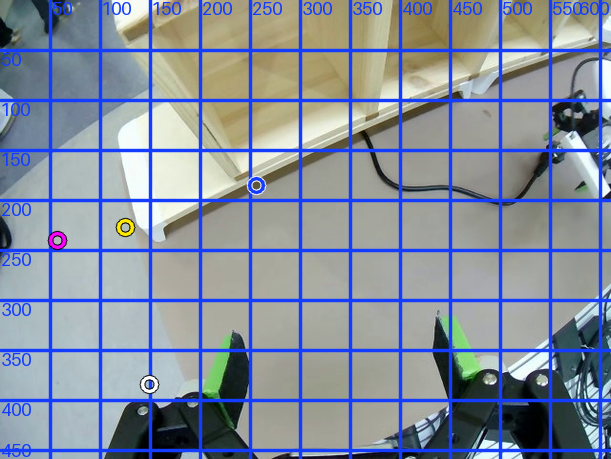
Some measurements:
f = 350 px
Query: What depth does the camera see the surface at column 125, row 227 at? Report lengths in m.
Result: 1.41
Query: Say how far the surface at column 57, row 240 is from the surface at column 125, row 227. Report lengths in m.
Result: 0.45
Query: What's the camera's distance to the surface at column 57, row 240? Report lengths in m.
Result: 1.44
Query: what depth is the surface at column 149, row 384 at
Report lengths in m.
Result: 1.26
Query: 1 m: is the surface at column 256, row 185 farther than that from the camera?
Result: no
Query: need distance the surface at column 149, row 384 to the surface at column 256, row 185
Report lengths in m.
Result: 1.19
